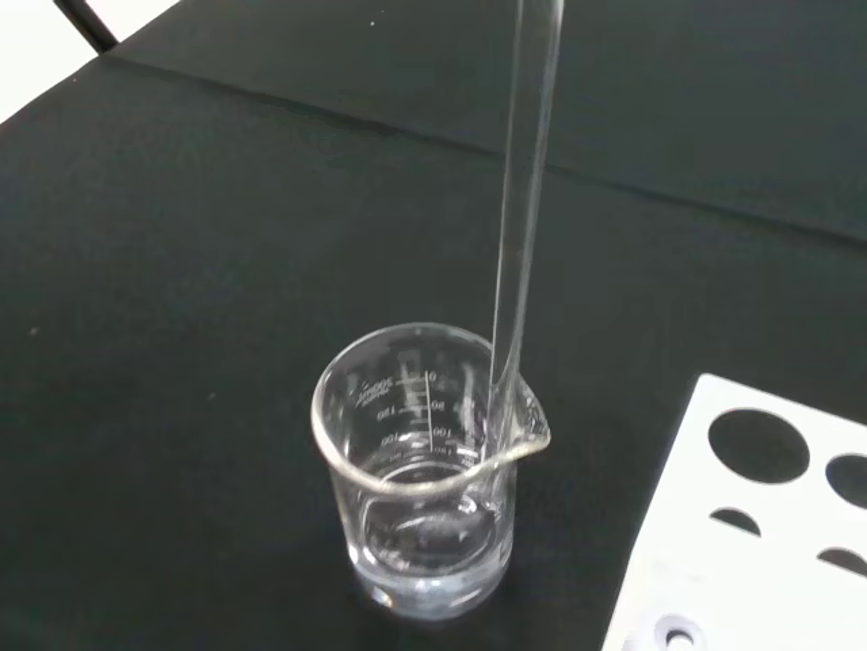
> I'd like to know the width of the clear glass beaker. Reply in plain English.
I'd estimate 2.9 inches.
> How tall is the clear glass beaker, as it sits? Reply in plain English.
I'd say 3.8 inches.
